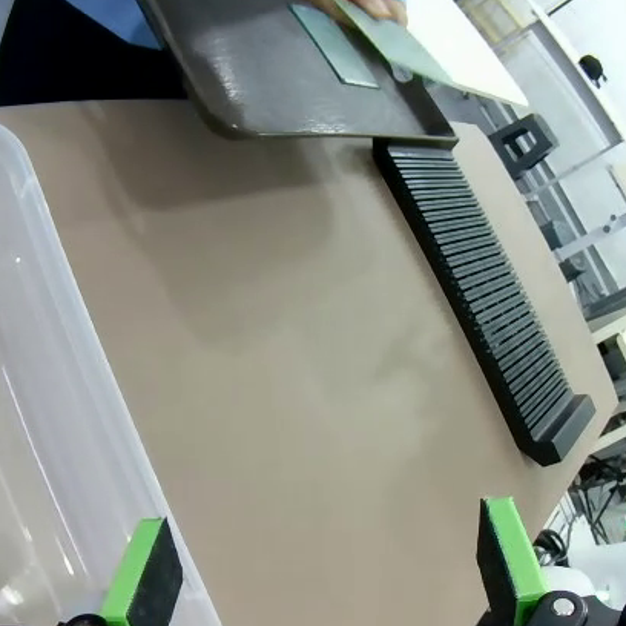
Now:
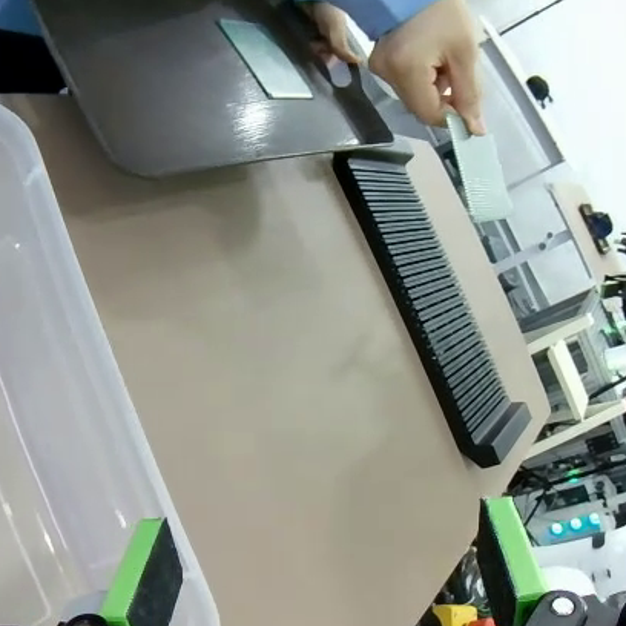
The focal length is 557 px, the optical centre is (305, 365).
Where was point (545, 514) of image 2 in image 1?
[619, 506]
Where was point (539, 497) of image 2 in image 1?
[612, 489]
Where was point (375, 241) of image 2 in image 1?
[420, 231]
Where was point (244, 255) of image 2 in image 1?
[277, 253]
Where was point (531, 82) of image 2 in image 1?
[584, 61]
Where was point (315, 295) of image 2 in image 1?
[355, 291]
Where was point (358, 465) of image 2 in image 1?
[404, 468]
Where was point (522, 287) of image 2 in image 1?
[590, 272]
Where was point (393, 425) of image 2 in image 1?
[444, 424]
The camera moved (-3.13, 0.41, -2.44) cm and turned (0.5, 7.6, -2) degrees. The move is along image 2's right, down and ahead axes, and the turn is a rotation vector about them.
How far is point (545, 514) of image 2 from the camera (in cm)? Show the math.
In image 1: (619, 506)
Lens distortion: too large to triangulate
Depth by eye ≈ 275.7 cm
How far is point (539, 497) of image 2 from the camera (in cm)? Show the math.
In image 1: (612, 489)
Lens distortion: too large to triangulate
Depth by eye ≈ 274.7 cm
